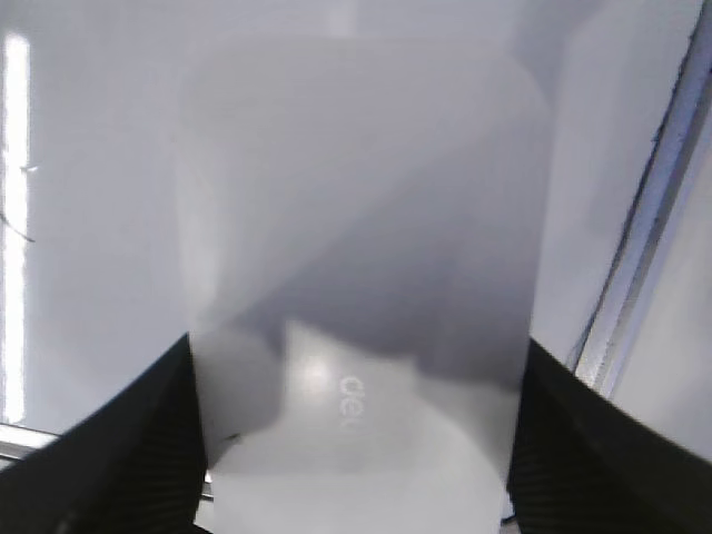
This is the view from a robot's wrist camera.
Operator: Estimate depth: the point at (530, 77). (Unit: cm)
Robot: Approximately 21.0 centimeters.
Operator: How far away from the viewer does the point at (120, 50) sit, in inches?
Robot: It's roughly 8.5 inches from the lens.
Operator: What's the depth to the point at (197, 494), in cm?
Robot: 10.3 centimeters from the camera.
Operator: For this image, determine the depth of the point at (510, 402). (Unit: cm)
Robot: I'd estimate 10.4 centimeters.
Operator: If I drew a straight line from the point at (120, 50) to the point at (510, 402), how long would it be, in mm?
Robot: Estimated: 196 millimeters.
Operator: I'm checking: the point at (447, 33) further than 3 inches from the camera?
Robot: yep
